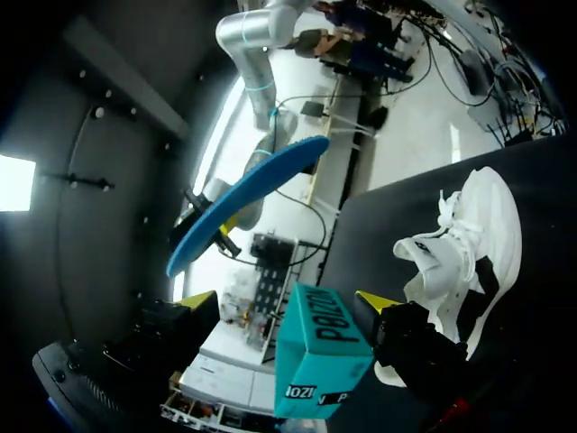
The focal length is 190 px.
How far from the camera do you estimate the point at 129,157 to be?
1834mm

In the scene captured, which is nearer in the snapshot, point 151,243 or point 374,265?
point 374,265

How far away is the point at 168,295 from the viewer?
9.764 ft

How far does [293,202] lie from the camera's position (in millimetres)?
3175

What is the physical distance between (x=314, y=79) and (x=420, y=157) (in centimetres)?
302.8

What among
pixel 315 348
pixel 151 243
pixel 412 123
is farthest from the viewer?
pixel 151 243

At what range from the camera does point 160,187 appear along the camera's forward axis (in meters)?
2.786

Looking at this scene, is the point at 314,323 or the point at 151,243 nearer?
the point at 314,323

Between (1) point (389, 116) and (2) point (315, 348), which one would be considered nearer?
(2) point (315, 348)

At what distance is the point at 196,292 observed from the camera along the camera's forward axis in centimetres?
324.0

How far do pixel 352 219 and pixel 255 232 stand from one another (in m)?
2.579

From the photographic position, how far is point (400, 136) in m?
1.750

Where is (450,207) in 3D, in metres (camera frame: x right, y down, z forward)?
(0.188, -0.016, 0.160)

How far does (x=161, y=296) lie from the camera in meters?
2.940

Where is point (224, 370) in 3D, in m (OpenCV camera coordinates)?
(-1.050, 2.501, 2.353)

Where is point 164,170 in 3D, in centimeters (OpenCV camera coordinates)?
(-216.7, -89.0, 277.3)

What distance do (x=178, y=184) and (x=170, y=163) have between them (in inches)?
17.07

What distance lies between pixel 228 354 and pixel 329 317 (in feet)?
10.818

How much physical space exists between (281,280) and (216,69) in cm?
424.8

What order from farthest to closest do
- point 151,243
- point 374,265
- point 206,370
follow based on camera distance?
1. point 151,243
2. point 206,370
3. point 374,265

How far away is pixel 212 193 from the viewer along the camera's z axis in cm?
47.4

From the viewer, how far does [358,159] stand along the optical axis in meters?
3.155

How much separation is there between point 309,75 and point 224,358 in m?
5.757
